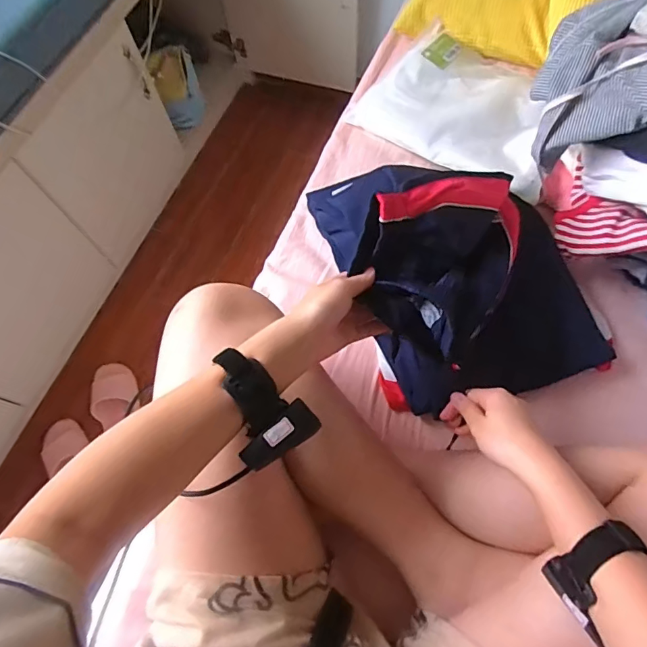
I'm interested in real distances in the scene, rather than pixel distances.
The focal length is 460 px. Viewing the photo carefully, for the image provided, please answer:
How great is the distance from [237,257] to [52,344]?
19.97 inches

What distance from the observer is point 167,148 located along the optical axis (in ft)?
3.973

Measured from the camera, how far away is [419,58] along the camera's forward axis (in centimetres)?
77.0

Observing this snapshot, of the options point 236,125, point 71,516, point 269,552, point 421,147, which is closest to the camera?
point 71,516

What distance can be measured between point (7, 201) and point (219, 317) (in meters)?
0.693

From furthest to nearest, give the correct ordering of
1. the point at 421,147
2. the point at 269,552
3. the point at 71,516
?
the point at 421,147 → the point at 269,552 → the point at 71,516

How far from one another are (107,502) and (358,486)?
0.258 meters

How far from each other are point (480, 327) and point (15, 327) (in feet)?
3.262

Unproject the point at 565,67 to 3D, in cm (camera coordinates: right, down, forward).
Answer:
(27.5, -29.1, 52.4)

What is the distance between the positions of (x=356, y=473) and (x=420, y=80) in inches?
25.07

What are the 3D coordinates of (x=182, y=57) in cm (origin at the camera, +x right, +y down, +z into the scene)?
(-36.2, -68.1, 118.0)

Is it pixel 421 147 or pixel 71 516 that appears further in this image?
pixel 421 147

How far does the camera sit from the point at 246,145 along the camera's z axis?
1.365m

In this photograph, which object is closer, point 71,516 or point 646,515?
point 71,516

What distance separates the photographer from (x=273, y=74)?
4.435 ft

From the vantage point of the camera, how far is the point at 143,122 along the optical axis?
109.8 cm

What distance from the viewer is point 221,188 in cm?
136.2

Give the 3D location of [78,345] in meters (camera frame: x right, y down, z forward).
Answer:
(-0.644, 0.058, 1.211)

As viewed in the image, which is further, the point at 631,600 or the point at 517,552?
the point at 517,552

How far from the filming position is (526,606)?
0.416 meters

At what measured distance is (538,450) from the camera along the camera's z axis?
404 mm

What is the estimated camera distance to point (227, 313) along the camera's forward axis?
1.479 ft

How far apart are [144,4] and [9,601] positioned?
1104mm
